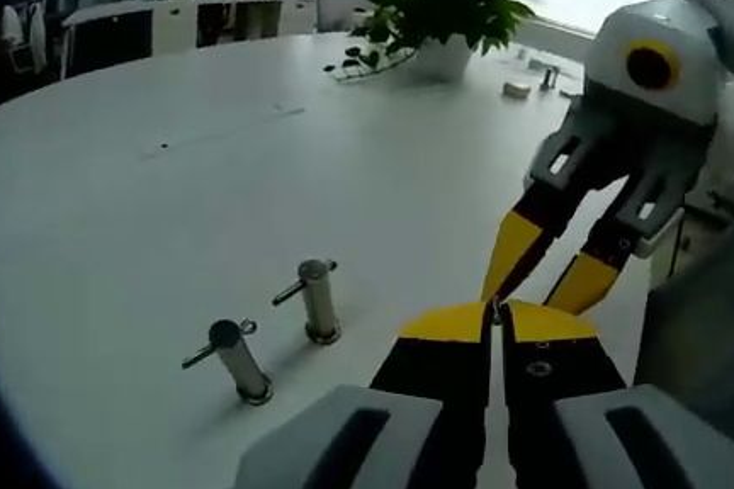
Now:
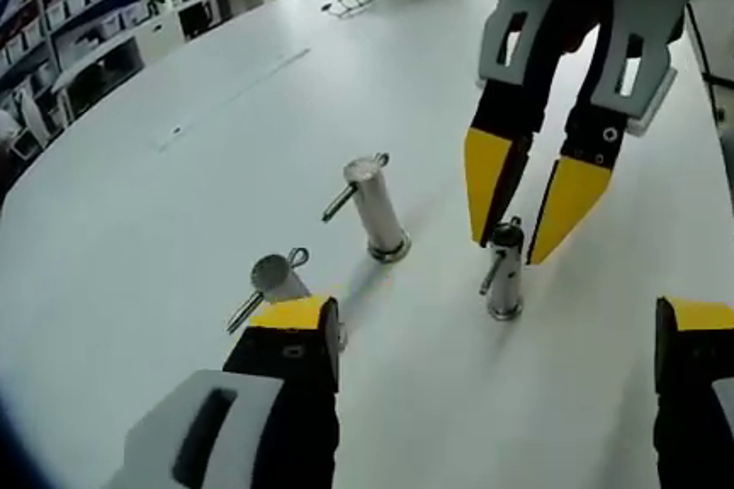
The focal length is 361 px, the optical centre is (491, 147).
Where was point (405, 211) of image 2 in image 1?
[342, 305]
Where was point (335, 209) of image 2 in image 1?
[285, 298]
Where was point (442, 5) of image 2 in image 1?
[435, 97]
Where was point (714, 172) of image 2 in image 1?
[633, 326]
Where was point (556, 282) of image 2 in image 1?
hidden
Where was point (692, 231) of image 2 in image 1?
hidden
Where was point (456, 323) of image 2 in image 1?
hidden
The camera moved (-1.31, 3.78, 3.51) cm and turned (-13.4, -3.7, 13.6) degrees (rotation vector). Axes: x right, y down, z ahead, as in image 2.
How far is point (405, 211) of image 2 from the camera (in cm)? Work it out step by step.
Match in image 1: (342, 305)
Lens distortion: too large to triangulate
Depth ≈ 23.8 cm
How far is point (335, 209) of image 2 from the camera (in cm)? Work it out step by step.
Match in image 1: (285, 298)
Lens distortion: too large to triangulate
Depth ≈ 15.9 cm
